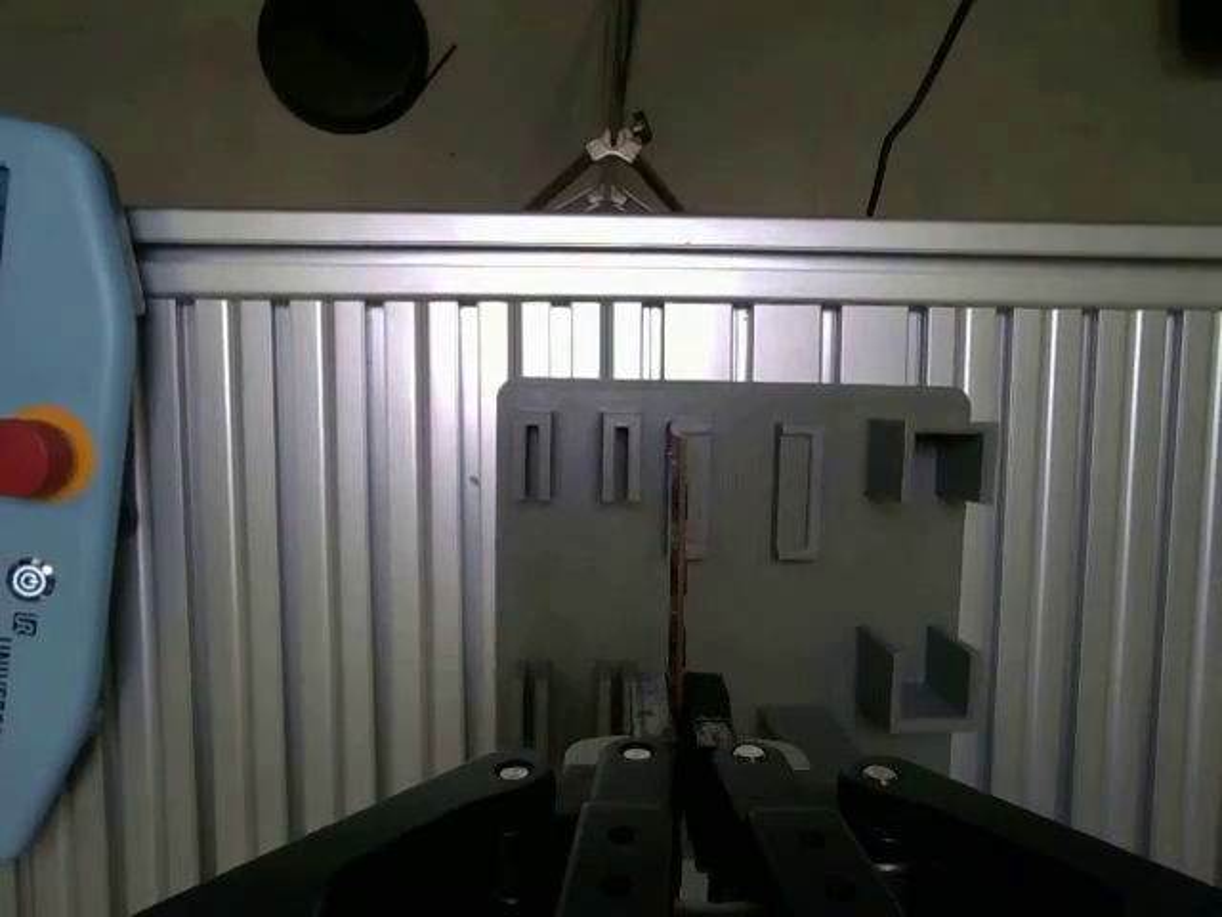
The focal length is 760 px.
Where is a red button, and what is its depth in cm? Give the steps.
Pixel: (35, 449)
Opposite edges: (37, 421), (37, 497)
Size in pixels = 497 - 421 = 76 px
Physical size ≈ 2.8 cm
Depth = focal length · physical size / size in pixels = 760 · 2.8 / 76 = 28.0 cm
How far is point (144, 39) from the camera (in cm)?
109.8
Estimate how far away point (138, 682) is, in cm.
32.6
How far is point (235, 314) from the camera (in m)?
0.317
